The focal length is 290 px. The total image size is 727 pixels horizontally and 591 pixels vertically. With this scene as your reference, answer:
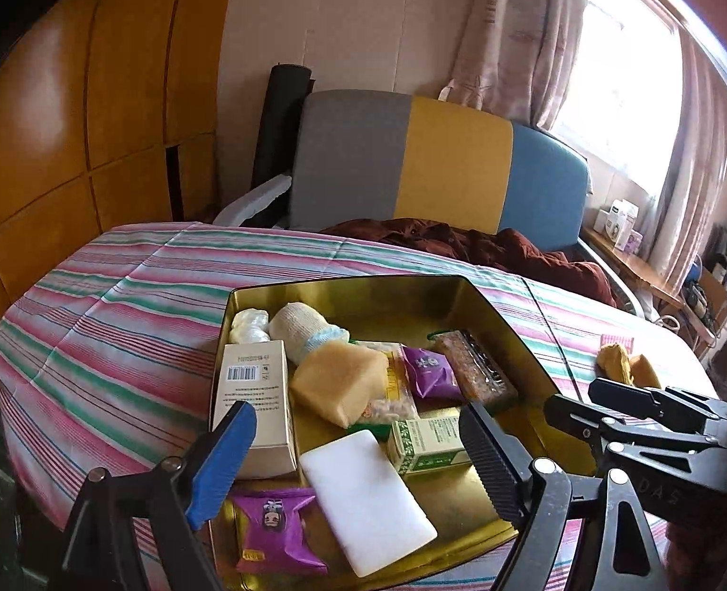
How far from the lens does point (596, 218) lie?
1.15 m

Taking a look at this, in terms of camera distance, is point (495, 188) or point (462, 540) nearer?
point (462, 540)

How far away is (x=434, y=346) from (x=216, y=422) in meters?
0.23

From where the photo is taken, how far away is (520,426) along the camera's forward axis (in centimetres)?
23.5

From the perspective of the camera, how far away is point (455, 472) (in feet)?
0.64

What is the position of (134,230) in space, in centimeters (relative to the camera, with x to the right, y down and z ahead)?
(-53.3, -16.9, 51.7)

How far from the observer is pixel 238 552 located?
0.12 meters

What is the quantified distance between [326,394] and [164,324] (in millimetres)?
242

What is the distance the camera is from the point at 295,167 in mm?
964

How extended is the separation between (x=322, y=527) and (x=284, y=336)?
6.60 inches

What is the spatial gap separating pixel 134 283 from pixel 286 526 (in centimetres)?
42.2

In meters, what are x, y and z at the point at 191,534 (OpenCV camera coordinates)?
(-0.039, 0.052, 0.040)

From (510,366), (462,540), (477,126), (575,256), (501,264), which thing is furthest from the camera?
(575,256)

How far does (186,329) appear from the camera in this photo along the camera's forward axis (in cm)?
29.4

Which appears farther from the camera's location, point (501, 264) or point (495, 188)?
point (495, 188)

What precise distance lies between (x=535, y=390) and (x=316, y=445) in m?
0.21

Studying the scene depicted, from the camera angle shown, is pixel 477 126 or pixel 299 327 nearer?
pixel 299 327

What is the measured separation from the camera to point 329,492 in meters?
0.15

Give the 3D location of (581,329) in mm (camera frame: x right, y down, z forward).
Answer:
(378, 49, 398)

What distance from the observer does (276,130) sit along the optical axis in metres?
0.97

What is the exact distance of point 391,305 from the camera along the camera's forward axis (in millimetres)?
350

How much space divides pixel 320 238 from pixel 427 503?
1.456ft

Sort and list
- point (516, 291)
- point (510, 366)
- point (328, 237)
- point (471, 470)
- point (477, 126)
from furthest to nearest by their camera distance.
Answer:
point (477, 126), point (328, 237), point (516, 291), point (510, 366), point (471, 470)
